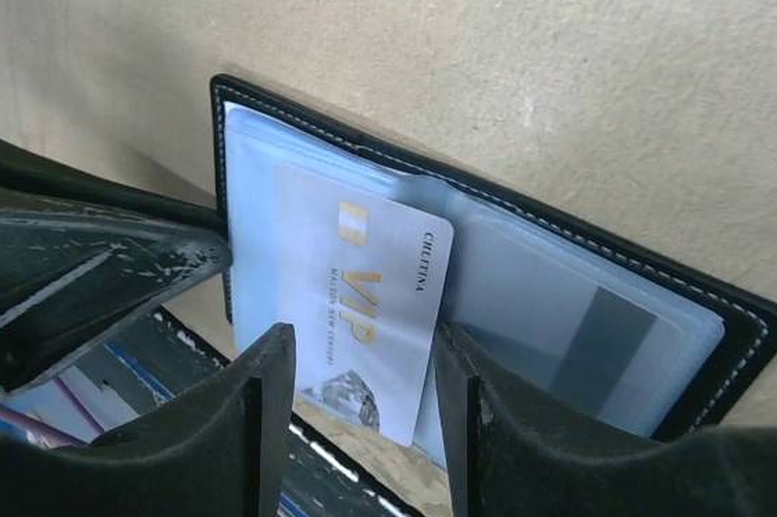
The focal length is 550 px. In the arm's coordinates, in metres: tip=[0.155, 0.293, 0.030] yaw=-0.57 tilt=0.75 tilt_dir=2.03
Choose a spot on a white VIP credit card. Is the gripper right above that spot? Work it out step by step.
White VIP credit card: pixel (362, 257)
Going straight down, the gripper lands at: (386, 317)
Error right in the image ≈ -0.009 m
Error up in the image ≈ 0.017 m
Image right, in the arm's axes = (cos(yaw), sin(yaw)) = (cos(-0.57), sin(-0.57)) = (0.842, -0.540)
Image up, in the arm's axes = (-sin(yaw), cos(yaw)) = (0.540, 0.842)
Move = error right × image right + error up × image up = -0.009 × (0.842, -0.540) + 0.017 × (0.540, 0.842) = (0.002, 0.019) m
New position = tip + move = (0.155, 0.293) + (0.002, 0.019) = (0.157, 0.312) m
Length of the move = √(0.002² + 0.019²) = 0.019 m
Lined up (within 0.02 m)? 0.019 < 0.02, so yes
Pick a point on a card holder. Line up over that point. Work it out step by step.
Card holder: pixel (652, 345)
Going straight down, the gripper lands at: (386, 317)
Error right in the image ≈ 0.066 m
Error up in the image ≈ 0.018 m (measured in the arm's xy plane; from this camera angle, the point appears below the landing spot)
Image right, in the arm's axes = (cos(yaw), sin(yaw)) = (cos(-0.57), sin(-0.57)) = (0.842, -0.540)
Image up, in the arm's axes = (-sin(yaw), cos(yaw)) = (0.540, 0.842)
Move = error right × image right + error up × image up = 0.066 × (0.842, -0.540) + 0.018 × (0.540, 0.842) = (0.065, -0.020) m
New position = tip + move = (0.155, 0.293) + (0.065, -0.020) = (0.220, 0.273) m
Length of the move = √(0.065² + (-0.020)²) = 0.068 m
Lined up already (within 0.02 m)? 0.068 ≥ 0.02, so no
